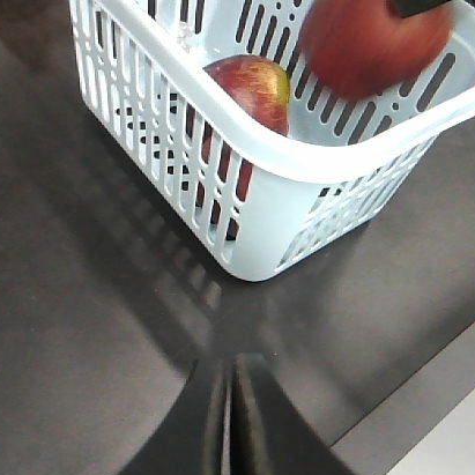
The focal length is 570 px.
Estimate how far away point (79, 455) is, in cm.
30.6
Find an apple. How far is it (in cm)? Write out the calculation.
Location: (362, 49)
Edges: (302, 50), (440, 50)
Size in pixels = 440 - 302 = 138 px
Real size ≈ 7.9 cm
Depth = focal length * real size / size in pixels = 570 * 7.9 / 138 = 32.6 cm
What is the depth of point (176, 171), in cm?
37.0
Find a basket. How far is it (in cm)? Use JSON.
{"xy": [326, 178], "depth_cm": 27.2}
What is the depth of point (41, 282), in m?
0.363
